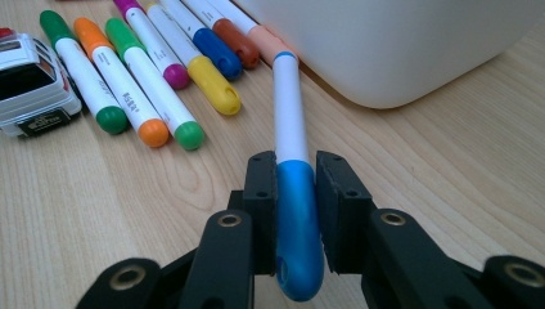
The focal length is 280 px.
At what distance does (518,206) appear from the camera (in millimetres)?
141

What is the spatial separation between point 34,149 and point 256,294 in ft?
0.468

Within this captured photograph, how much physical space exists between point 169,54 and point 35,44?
6.9 cm

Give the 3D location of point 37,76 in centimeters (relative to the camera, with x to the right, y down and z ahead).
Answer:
(-12.0, -4.0, 14.2)

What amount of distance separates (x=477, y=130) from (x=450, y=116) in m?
0.017

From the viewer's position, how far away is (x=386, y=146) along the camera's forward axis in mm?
161

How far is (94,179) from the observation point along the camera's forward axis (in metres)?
0.144

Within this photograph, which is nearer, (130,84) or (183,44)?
(130,84)

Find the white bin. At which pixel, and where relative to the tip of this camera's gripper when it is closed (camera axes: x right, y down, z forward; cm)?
[397,44], offset (5.1, -5.9, 1.9)

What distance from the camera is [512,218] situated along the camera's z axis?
0.138m

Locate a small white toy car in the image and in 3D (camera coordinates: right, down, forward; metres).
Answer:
[30, 88], at (-0.124, -0.034, 0.143)

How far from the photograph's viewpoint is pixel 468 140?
6.48 inches

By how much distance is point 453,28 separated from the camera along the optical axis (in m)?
0.130

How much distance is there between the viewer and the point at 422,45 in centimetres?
13.1

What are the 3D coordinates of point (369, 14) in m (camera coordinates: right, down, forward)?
(0.045, -0.064, 0.127)

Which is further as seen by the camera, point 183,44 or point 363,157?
point 183,44

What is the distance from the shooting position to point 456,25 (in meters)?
0.130

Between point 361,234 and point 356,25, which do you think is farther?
point 356,25

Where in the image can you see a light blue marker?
(291, 121)

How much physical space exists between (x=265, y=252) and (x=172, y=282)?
2.4 cm
